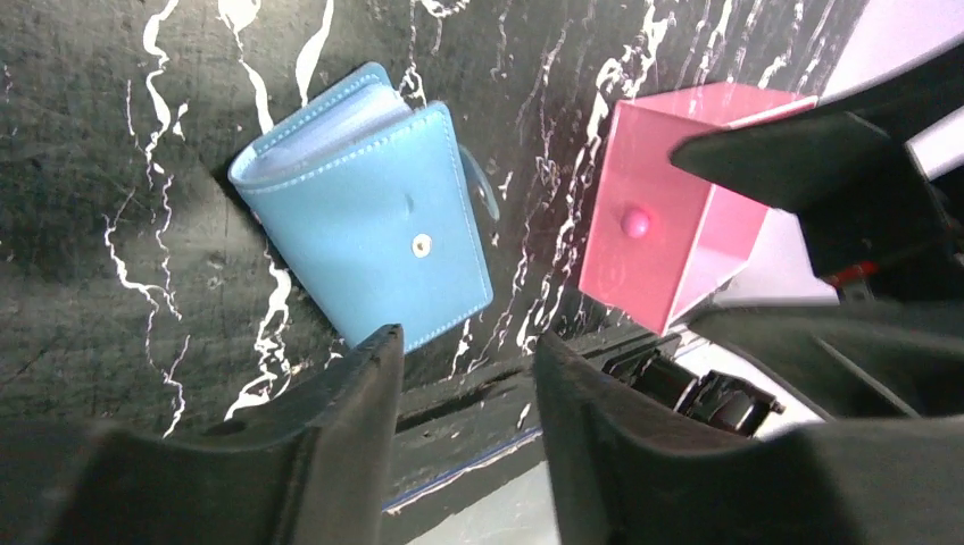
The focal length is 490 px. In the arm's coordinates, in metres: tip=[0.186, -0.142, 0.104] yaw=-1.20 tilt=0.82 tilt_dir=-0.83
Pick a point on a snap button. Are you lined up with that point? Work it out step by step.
Snap button: pixel (423, 241)
Where the gripper would land if lowered vertically: (350, 257)
Gap right in the picture ≈ 0.029 m
Gap up in the picture ≈ -0.002 m
Picture right, in the arm's axes = (cos(yaw), sin(yaw)) = (cos(-1.20), sin(-1.20)) = (0.362, -0.932)
Picture up, in the arm's axes = (-sin(yaw), cos(yaw)) = (0.932, 0.362)
Move = gap right × picture right + gap up × picture up = 0.029 × (0.362, -0.932) + (-0.002) × (0.932, 0.362) = (0.009, -0.028) m
New position = tip + move = (0.186, -0.142) + (0.009, -0.028) = (0.195, -0.170) m
Length of the move = √(0.009² + (-0.028)²) = 0.029 m
Lined up (within 0.02 m)? 0.029 ≥ 0.02, so no
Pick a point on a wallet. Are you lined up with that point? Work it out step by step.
Wallet: pixel (352, 178)
Where the gripper would land if lowered vertically: (350, 257)
Gap right in the picture ≈ 0.004 m
Gap up in the picture ≈ 0.032 m
Picture right, in the arm's axes = (cos(yaw), sin(yaw)) = (cos(-1.20), sin(-1.20)) = (0.362, -0.932)
Picture up, in the arm's axes = (-sin(yaw), cos(yaw)) = (0.932, 0.362)
Move = gap right × picture right + gap up × picture up = 0.004 × (0.362, -0.932) + 0.032 × (0.932, 0.362) = (0.031, 0.008) m
New position = tip + move = (0.186, -0.142) + (0.031, 0.008) = (0.217, -0.134) m
Length of the move = √(0.031² + 0.008²) = 0.032 m
Lined up (within 0.02 m)? 0.032 ≥ 0.02, so no
